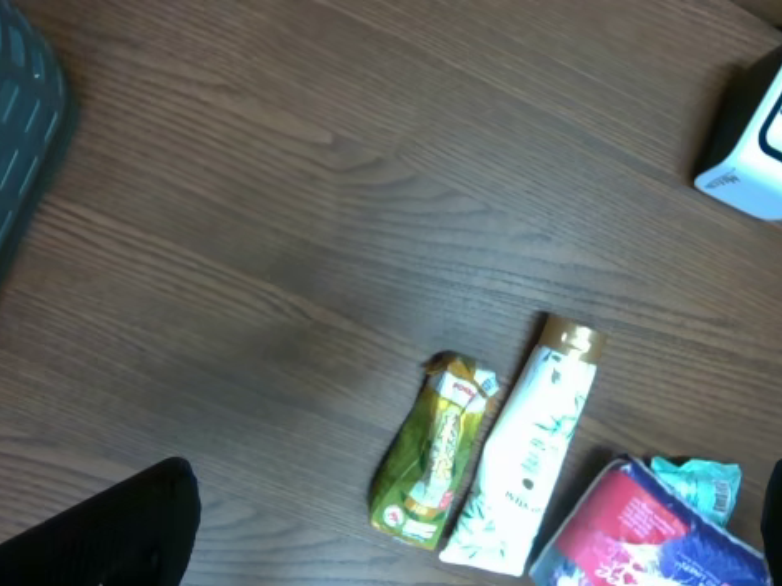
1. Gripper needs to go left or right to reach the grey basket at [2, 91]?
left
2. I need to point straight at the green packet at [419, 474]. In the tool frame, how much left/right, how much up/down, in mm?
left 37, down 208
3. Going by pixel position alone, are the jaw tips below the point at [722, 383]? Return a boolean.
true
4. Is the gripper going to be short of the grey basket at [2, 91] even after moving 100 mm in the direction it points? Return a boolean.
true
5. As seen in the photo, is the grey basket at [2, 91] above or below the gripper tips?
above
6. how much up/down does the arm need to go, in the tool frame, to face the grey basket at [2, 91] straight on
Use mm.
up 47
